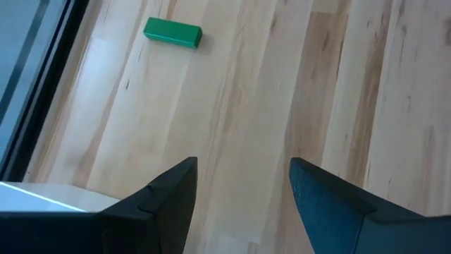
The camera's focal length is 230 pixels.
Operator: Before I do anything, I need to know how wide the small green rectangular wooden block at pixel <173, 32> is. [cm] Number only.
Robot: 2.8
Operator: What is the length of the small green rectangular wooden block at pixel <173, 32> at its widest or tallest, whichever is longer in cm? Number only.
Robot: 7.8
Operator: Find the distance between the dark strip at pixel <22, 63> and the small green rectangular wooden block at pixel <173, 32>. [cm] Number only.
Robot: 23.8
